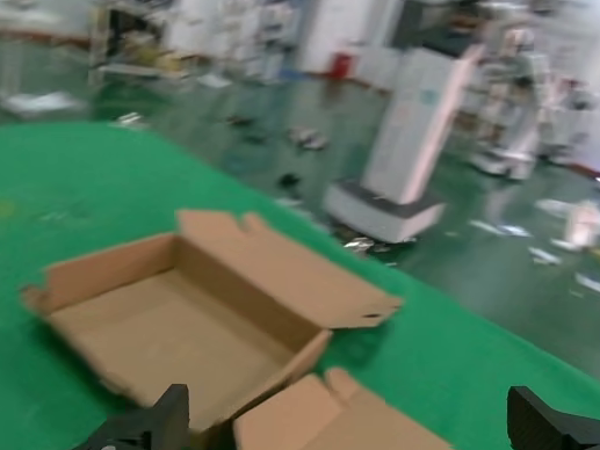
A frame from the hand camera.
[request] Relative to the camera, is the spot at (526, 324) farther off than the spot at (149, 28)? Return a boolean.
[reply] False
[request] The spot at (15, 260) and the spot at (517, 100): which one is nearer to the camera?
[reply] Going with the spot at (15, 260).
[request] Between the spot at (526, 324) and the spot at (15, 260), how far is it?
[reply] Straight line: 240 cm.
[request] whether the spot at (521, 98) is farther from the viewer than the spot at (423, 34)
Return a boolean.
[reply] True
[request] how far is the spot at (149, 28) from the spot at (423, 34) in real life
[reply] Approximately 331 cm.
